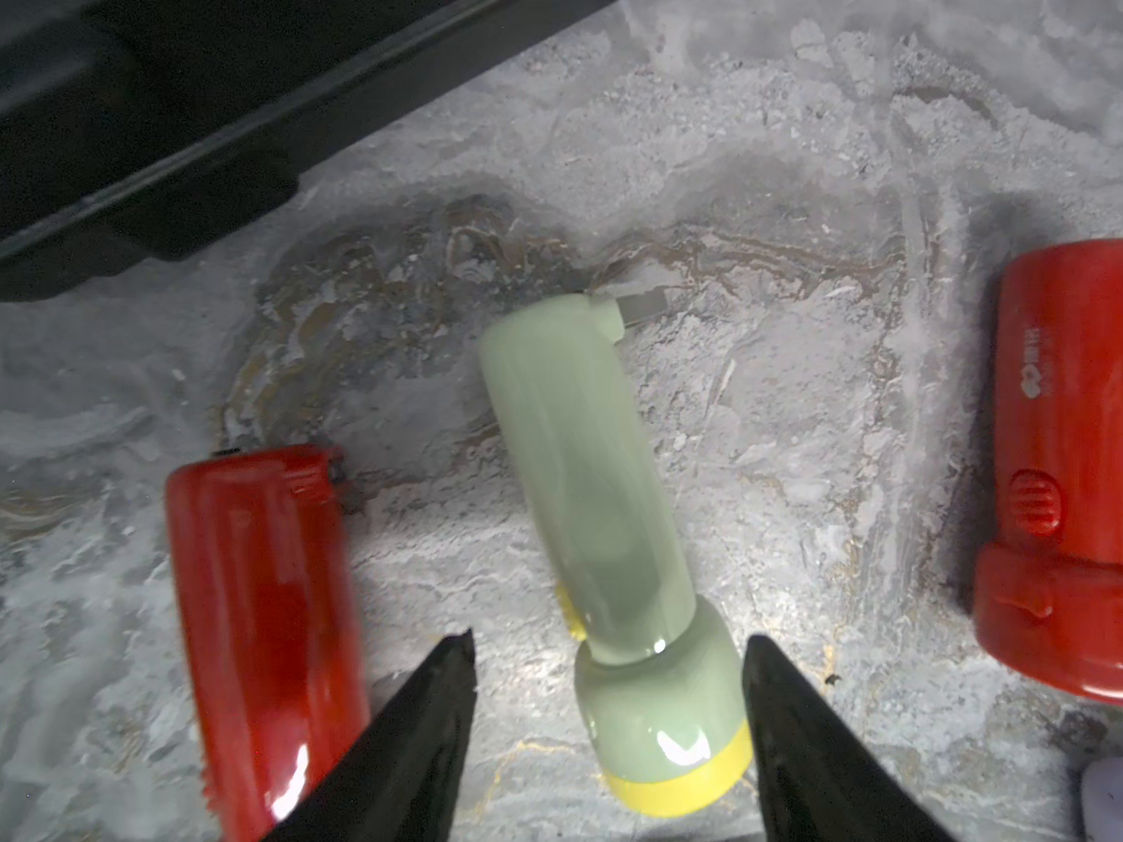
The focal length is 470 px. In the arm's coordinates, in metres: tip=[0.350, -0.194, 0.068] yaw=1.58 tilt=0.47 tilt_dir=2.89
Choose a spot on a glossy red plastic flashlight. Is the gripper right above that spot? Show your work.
Glossy red plastic flashlight: pixel (265, 620)
Where the gripper would land: (597, 611)
Gap right in the image ≈ -0.079 m
Gap up in the image ≈ 0.001 m
Image right, in the arm's axes = (cos(yaw), sin(yaw)) = (cos(1.58), sin(1.58)) = (-0.009, 1.000)
Image up, in the arm's axes = (-sin(yaw), cos(yaw)) = (-1.000, -0.009)
Move = gap right × image right + gap up × image up = -0.079 × (-0.009, 1.000) + 0.001 × (-1.000, -0.009) = (0.000, -0.079) m
Goal = tip + move = (0.350, -0.194) + (0.000, -0.079) = (0.350, -0.273) m
Distance to move = √(0.000² + (-0.079)²) = 0.079 m
Lined up (within 0.02 m)? 0.079 ≥ 0.02, so no
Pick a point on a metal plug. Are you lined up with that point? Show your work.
Metal plug: pixel (641, 307)
Where the gripper would land: (597, 611)
Gap right in the image ≈ 0.018 m
Gap up in the image ≈ 0.076 m
Image right, in the arm's axes = (cos(yaw), sin(yaw)) = (cos(1.58), sin(1.58)) = (-0.009, 1.000)
Image up, in the arm's axes = (-sin(yaw), cos(yaw)) = (-1.000, -0.009)
Move = gap right × image right + gap up × image up = 0.018 × (-0.009, 1.000) + 0.076 × (-1.000, -0.009) = (-0.076, 0.017) m
Goal = tip + move = (0.350, -0.194) + (-0.076, 0.017) = (0.274, -0.177) m
Distance to move = √((-0.076)² + 0.017²) = 0.078 m
Lined up (within 0.02 m)? 0.078 ≥ 0.02, so no
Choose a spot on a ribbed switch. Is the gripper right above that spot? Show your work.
Ribbed switch: pixel (1036, 503)
Where the gripper would land: (597, 611)
Gap right in the image ≈ 0.131 m
Gap up in the image ≈ 0.020 m
Image right, in the arm's axes = (cos(yaw), sin(yaw)) = (cos(1.58), sin(1.58)) = (-0.009, 1.000)
Image up, in the arm's axes = (-sin(yaw), cos(yaw)) = (-1.000, -0.009)
Move = gap right × image right + gap up × image up = 0.131 × (-0.009, 1.000) + 0.020 × (-1.000, -0.009) = (-0.021, 0.131) m
Goal = tip + move = (0.350, -0.194) + (-0.021, 0.131) = (0.329, -0.063) m
Distance to move = √((-0.021)² + 0.131²) = 0.133 m
Lined up (within 0.02 m)? 0.133 ≥ 0.02, so no
